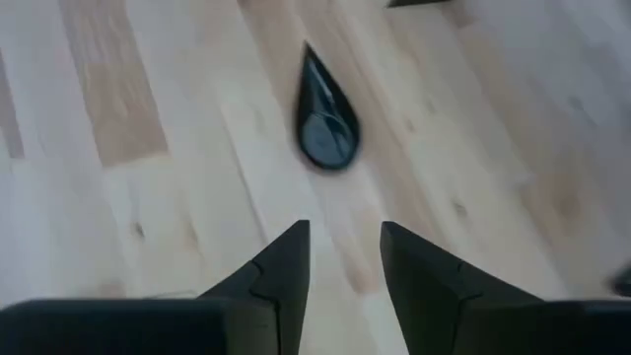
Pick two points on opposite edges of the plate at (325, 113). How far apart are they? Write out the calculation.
Actual size ~ 4.2 cm
Opposite edges: (298, 106), (351, 106)
Apparent size = 351 - 298 = 53 px
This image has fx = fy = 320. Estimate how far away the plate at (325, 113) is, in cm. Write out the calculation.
Depth = focal length * actual size / apparent size = 320 * 4.2 / 53 = 25.4 cm
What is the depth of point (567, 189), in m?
0.262
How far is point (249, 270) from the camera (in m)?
0.069
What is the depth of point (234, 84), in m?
0.254
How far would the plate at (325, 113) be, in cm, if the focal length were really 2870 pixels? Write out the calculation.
Depth = focal length * actual size / apparent size = 2870 * 4.2 / 53 = 227.4 cm
